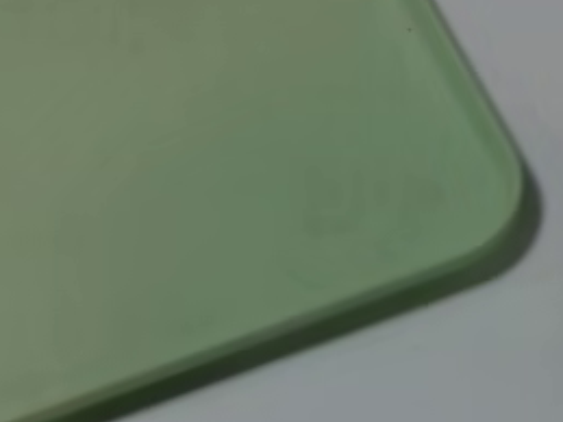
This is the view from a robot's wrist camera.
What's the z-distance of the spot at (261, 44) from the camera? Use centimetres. 48.5 centimetres
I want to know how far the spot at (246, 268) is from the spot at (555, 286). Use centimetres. 10.0 centimetres
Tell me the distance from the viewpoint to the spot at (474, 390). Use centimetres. 39.8 centimetres
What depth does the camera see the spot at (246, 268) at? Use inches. 16.9 inches
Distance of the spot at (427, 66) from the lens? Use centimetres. 47.0 centimetres
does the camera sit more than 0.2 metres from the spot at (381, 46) yes
